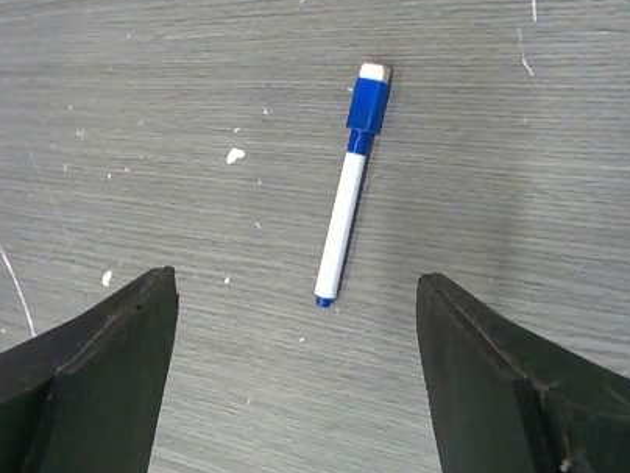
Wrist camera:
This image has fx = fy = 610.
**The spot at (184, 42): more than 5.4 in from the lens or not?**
Yes

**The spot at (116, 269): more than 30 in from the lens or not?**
No

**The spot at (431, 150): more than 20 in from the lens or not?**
No

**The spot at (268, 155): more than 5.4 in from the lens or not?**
Yes

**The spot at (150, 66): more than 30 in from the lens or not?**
No

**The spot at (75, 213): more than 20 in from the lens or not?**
No

